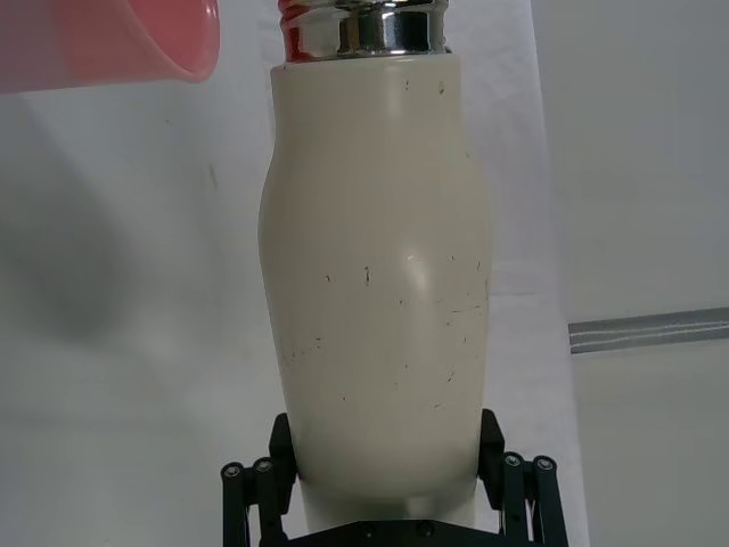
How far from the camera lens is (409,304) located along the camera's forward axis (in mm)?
112

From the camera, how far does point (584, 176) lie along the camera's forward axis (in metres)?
0.719

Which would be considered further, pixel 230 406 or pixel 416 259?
pixel 230 406

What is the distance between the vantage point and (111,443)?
0.191 meters

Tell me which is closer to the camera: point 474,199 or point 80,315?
point 474,199

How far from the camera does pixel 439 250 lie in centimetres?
10.9

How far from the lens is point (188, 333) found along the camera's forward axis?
0.874 ft

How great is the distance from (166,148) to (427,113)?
0.222 meters

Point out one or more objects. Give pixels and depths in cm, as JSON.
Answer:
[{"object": "thermos", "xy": [382, 308], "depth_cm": 11.2}]

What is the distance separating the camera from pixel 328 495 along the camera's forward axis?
14.4cm

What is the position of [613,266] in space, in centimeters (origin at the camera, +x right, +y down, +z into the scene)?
(40.4, -2.4, 73.4)

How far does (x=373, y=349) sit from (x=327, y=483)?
0.055 m

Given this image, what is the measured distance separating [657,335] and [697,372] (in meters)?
0.090

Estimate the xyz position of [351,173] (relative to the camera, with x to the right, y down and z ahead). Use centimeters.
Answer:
(-0.4, -2.4, 10.1)

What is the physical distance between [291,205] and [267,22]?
0.526 meters

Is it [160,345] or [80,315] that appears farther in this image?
[160,345]

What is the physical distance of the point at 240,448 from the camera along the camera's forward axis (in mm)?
313

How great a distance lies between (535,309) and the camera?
0.530 m
